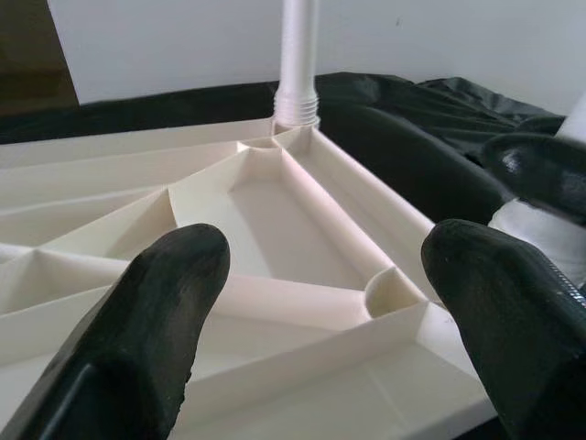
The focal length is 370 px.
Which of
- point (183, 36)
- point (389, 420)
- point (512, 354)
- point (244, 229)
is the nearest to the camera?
point (512, 354)

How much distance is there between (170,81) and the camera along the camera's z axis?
532 mm

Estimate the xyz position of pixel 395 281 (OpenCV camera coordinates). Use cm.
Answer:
(6.1, 3.9, 23.0)

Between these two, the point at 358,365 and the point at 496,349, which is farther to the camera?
the point at 358,365

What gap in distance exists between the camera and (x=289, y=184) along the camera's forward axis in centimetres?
35.7

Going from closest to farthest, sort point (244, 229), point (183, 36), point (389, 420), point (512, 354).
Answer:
point (512, 354), point (389, 420), point (244, 229), point (183, 36)

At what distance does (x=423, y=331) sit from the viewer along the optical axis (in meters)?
0.212

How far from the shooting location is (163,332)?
0.064 metres

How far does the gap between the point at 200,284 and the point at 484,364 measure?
61 millimetres

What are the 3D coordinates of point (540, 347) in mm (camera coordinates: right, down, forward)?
(40, 21, 61)

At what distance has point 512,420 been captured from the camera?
0.068m

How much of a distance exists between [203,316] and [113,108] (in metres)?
0.516

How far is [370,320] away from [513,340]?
13.7cm

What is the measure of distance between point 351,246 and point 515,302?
0.690 feet

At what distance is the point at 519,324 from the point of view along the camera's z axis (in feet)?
0.214

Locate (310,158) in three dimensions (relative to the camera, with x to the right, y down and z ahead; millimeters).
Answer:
(16, -64, 394)

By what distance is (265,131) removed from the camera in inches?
15.75

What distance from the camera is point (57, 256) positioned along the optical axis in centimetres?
23.3

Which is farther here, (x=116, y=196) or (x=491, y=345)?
(x=116, y=196)

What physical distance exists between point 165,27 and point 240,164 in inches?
10.87

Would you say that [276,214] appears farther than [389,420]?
Yes

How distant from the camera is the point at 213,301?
3.68 inches

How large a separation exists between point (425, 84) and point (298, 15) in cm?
45.6
